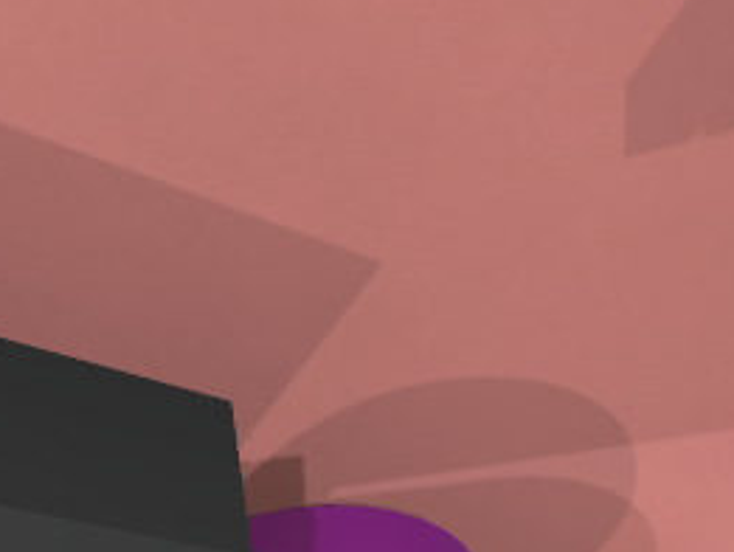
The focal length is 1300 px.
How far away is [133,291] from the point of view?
0.137m

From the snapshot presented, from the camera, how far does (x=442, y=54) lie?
4.87 inches

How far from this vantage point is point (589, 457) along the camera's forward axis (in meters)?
0.170

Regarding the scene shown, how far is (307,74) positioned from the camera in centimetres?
12.3

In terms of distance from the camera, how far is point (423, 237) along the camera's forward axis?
0.456ft

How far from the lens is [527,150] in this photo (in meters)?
0.133
